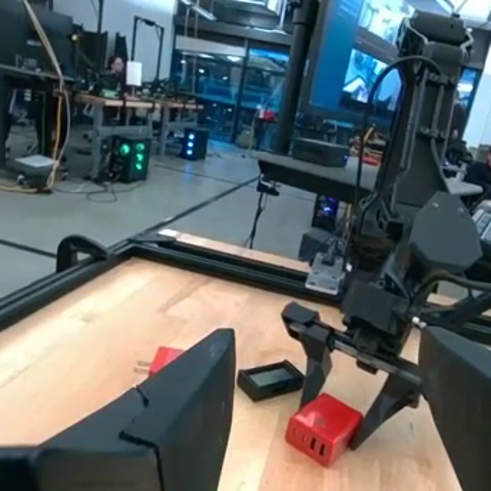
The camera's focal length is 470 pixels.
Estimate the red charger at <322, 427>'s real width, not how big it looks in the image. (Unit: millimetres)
Around 49 mm across.
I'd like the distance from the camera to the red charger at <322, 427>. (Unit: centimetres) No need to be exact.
That's 39 cm.
